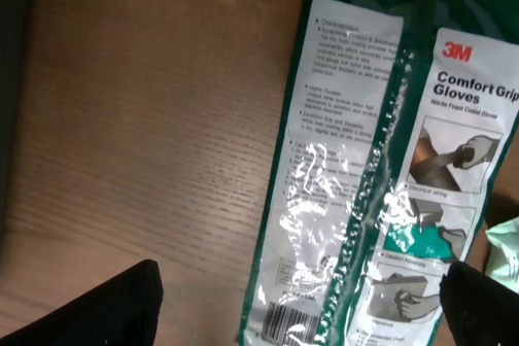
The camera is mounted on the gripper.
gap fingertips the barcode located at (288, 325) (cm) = 15.5
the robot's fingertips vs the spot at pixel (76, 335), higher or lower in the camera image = higher
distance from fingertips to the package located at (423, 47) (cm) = 14.2
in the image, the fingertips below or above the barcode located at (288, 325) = above
